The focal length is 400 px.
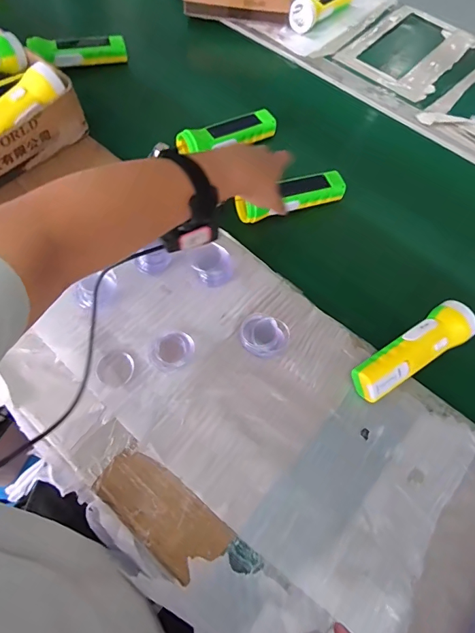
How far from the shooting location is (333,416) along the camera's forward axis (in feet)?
1.515

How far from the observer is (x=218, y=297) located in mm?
518

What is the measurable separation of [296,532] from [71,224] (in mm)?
365

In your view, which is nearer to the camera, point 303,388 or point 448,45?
point 303,388

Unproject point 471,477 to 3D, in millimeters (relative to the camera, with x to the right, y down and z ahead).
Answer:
(260, 179, 440)

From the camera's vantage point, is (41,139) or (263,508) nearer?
(263,508)

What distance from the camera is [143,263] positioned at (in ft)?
1.714

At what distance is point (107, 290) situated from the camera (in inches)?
19.80

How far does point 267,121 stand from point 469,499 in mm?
588

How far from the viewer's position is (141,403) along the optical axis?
45.7 cm

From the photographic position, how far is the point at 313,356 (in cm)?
49.0

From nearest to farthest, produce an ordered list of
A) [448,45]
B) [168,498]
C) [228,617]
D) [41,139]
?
[228,617]
[168,498]
[41,139]
[448,45]

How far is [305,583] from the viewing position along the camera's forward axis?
0.385 m

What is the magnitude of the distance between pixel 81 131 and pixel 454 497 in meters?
0.708

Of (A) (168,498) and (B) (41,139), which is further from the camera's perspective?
(B) (41,139)

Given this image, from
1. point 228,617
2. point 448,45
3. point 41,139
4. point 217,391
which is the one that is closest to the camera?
point 228,617

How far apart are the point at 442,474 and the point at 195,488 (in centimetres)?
27.4

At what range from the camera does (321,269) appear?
0.791m

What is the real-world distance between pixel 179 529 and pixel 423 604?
252 millimetres

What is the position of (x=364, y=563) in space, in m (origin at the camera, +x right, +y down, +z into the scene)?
(0.128, 0.249, 0.400)

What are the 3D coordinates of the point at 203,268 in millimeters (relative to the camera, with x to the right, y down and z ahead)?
(-44, -62, 510)

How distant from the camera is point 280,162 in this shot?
20.33 inches

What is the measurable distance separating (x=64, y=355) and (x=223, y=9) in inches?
27.81
